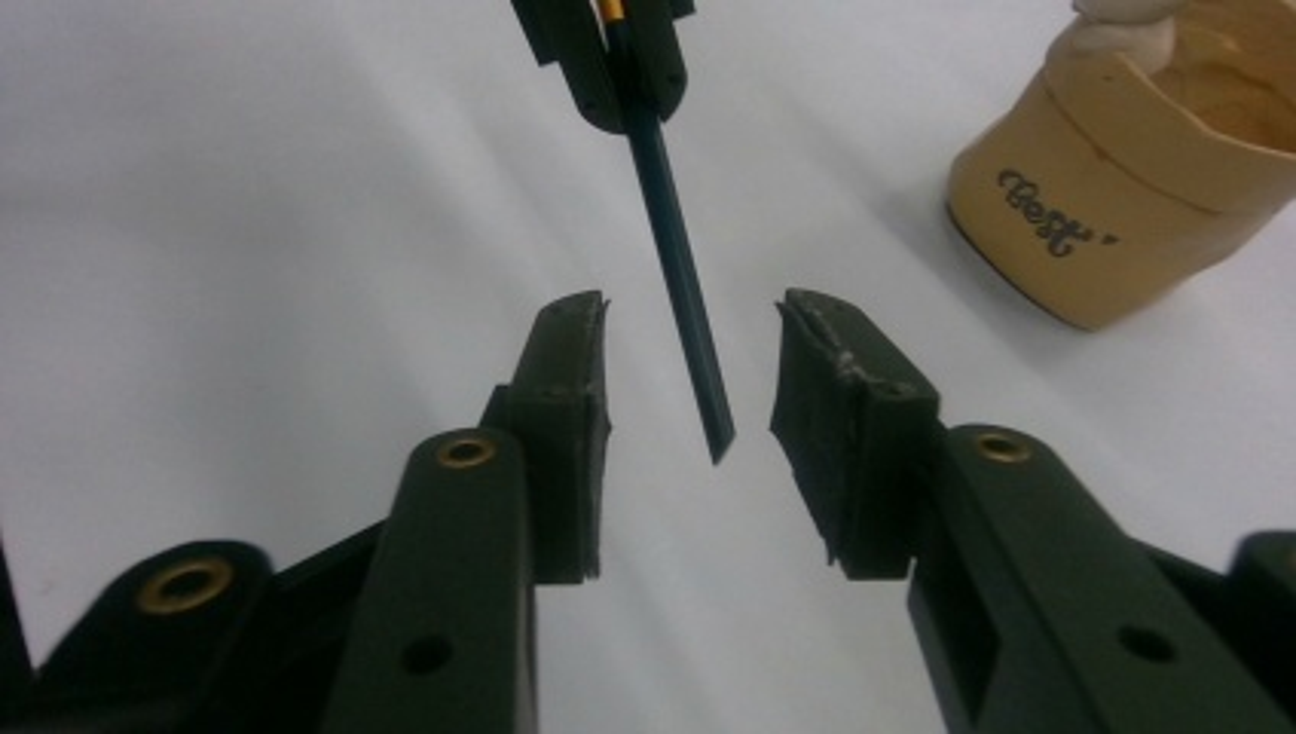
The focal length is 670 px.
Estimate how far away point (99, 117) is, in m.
0.251
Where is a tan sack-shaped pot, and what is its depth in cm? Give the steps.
Position in the image: (1126, 175)
Edge pixels: (1055, 45), (1247, 237)
Span in the image = √((1247 - 1055)² + (237 - 45)²) = 272 px
Real span ≈ 7.3 cm
Depth = focal length × real span / span in the image = 670 × 7.3 / 272 = 18.0 cm
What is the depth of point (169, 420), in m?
0.190
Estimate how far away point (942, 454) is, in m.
0.075
